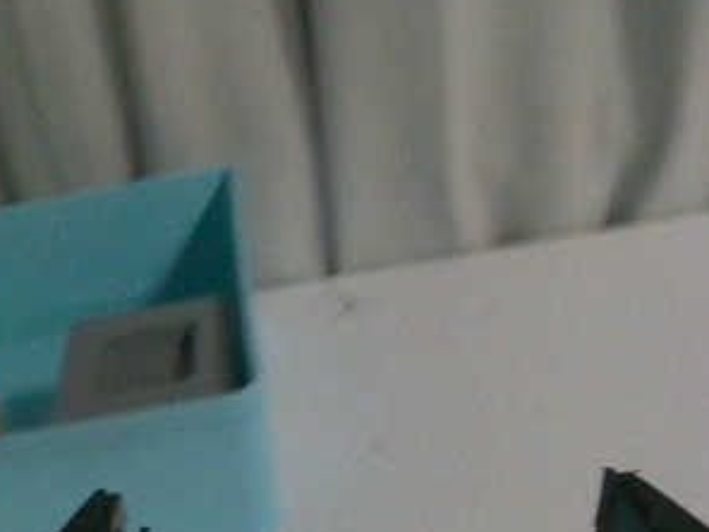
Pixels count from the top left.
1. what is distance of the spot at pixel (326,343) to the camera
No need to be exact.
Around 24 in.
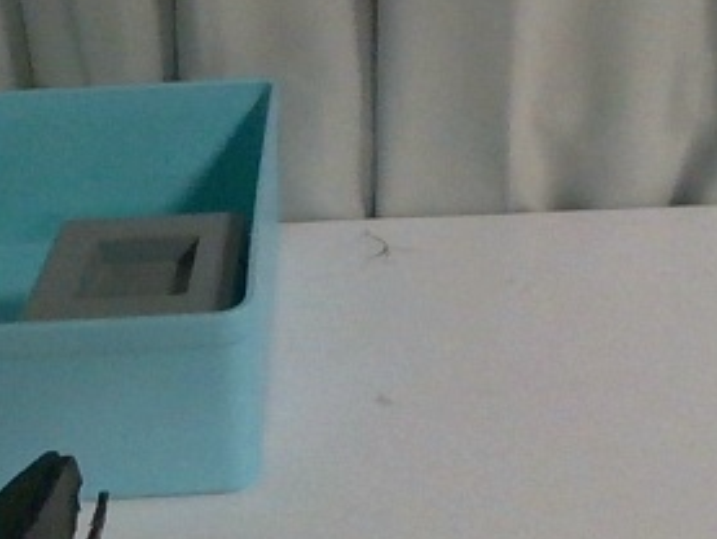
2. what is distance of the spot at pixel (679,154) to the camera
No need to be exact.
Around 26 in.
